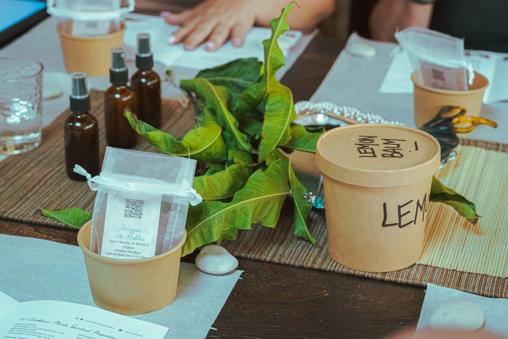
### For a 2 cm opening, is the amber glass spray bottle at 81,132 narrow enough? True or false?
false

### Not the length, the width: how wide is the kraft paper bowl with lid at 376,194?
~9.7 cm

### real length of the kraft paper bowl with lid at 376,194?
~13.7 cm

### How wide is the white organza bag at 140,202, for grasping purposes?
~10.7 cm

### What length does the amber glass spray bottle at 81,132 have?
~12.3 cm

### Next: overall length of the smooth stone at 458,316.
~4.6 cm

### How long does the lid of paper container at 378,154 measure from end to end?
~11.7 cm

